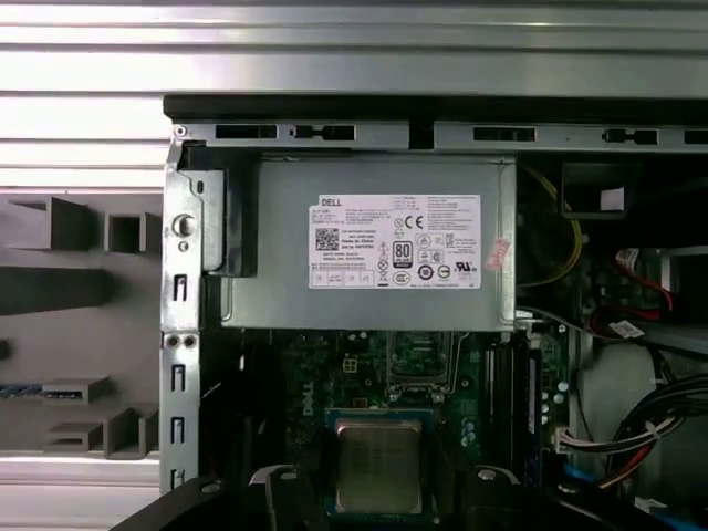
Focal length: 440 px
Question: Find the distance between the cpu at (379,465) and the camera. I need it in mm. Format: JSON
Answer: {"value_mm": 147}

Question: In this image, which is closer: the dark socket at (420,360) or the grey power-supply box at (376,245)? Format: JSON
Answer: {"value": "grey power-supply box"}

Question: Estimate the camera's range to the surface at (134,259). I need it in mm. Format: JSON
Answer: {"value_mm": 352}

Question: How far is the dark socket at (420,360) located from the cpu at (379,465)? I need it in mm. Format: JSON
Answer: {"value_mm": 197}

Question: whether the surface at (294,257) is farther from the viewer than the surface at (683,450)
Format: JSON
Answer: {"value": false}

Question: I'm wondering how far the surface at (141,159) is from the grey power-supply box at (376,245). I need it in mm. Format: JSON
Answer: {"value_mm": 259}

